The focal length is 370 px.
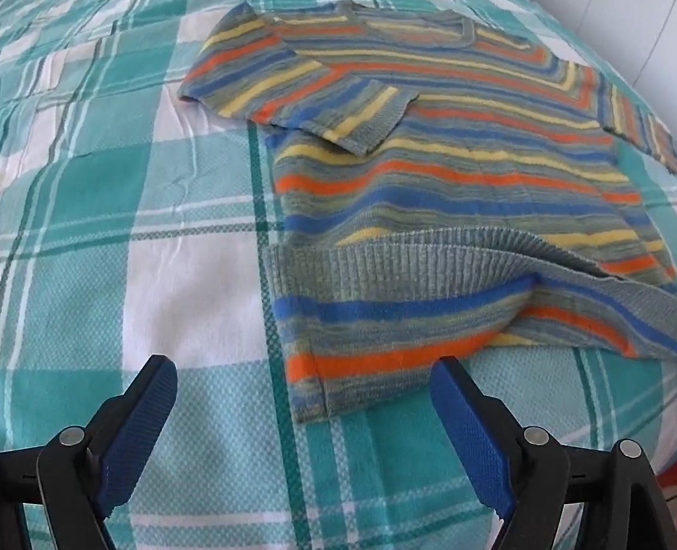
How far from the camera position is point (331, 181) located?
0.227 meters

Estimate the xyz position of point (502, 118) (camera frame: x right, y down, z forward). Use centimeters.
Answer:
(15.5, -14.2, 29.5)

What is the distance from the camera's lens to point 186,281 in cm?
18.5

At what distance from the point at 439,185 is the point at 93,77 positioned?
342mm

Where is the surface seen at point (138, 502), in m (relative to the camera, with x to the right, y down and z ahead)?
(-0.089, 0.108, 0.128)

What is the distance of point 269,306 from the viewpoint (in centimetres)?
18.5

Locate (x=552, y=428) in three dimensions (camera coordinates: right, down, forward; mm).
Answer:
(123, 86, 170)

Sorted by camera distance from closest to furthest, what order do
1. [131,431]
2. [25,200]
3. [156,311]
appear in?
[131,431] < [156,311] < [25,200]

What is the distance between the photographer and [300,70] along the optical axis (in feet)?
0.943

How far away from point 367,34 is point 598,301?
0.346 metres

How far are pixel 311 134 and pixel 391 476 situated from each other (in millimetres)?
219

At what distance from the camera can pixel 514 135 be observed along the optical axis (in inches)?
11.16

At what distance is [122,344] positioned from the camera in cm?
16.3

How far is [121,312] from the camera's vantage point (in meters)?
0.171

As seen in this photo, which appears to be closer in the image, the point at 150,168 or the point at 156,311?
the point at 156,311

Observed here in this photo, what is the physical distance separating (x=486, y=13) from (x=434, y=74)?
294 mm

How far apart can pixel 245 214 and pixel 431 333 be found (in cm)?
12.5

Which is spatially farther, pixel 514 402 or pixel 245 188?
pixel 245 188

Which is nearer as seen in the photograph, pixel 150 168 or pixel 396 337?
pixel 396 337

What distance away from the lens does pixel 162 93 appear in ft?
0.860

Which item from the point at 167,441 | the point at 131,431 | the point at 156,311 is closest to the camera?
the point at 131,431

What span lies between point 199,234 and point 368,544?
0.189 metres

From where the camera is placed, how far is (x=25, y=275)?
0.555ft
